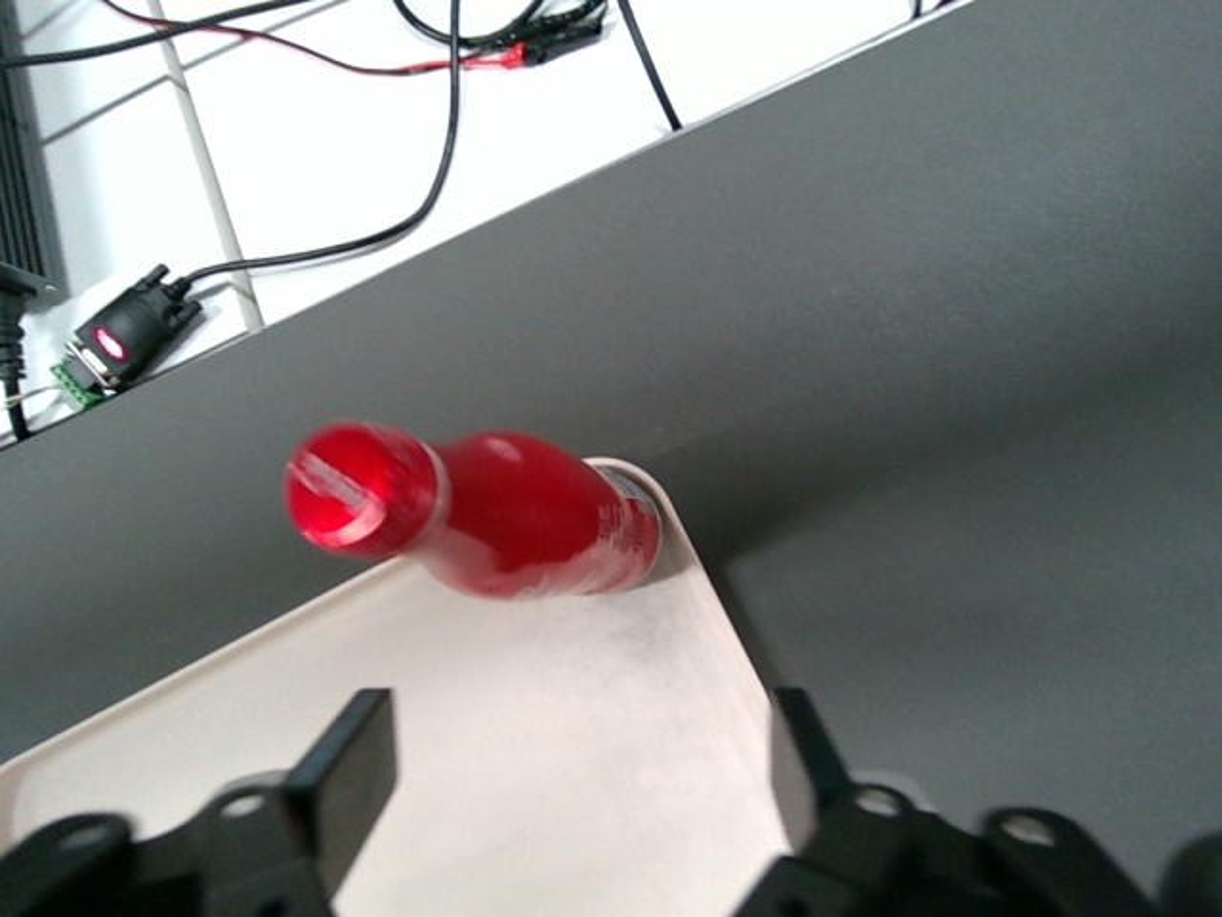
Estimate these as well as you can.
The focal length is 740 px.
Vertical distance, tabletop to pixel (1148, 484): 0.0 inches
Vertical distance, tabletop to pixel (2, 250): 0.8 inches
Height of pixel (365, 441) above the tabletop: 7.4 inches
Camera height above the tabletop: 12.6 inches
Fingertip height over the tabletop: 6.4 inches
